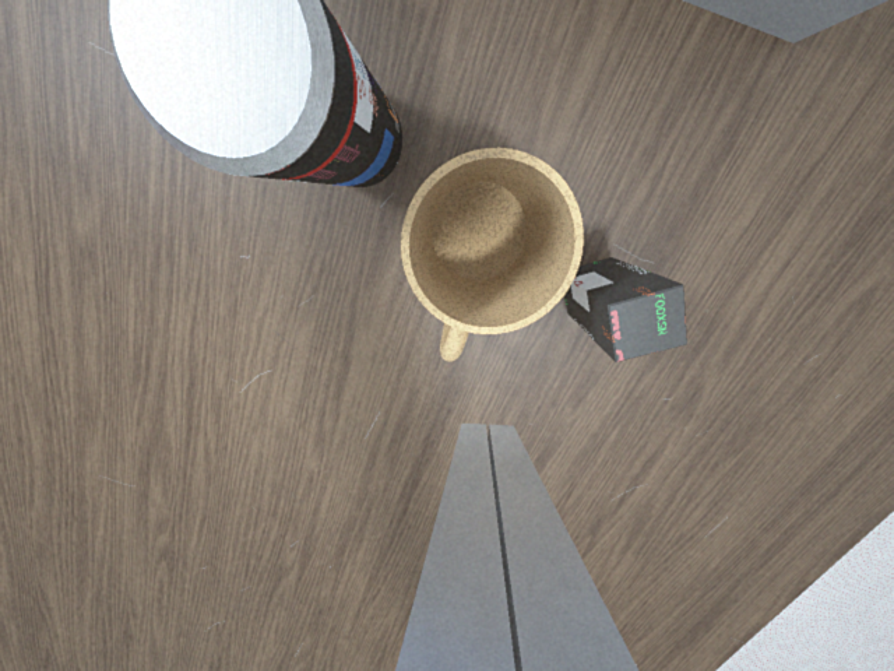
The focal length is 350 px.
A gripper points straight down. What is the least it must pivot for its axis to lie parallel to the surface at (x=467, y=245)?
about 90°
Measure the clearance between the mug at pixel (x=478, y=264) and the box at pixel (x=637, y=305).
about 2.1 centimeters
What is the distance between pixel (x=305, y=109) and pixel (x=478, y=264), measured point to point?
about 15.3 centimeters
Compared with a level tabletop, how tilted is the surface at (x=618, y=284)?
about 90°
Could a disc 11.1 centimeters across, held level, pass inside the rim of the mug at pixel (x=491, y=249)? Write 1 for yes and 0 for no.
0
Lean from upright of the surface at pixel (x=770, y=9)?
about 0°
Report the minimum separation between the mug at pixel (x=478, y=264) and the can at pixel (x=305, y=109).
about 2.4 centimeters
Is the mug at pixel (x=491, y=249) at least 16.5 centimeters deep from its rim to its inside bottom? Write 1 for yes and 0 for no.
0
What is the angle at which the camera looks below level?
about 68°
